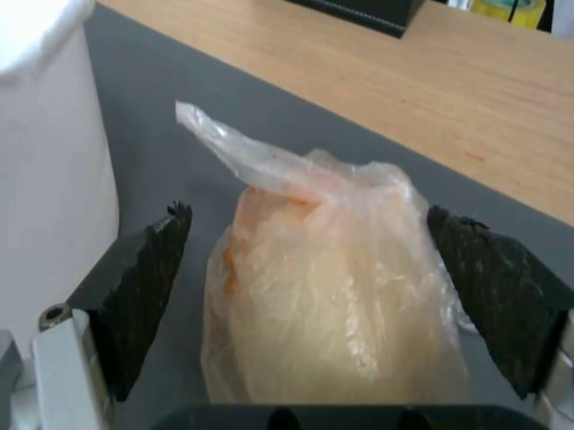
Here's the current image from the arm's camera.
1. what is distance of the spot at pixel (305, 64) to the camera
25.1 centimetres
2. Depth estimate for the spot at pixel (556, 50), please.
28.1 centimetres
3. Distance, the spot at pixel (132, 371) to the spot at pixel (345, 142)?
15.6 centimetres
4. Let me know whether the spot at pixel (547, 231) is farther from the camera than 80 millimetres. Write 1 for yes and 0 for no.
1
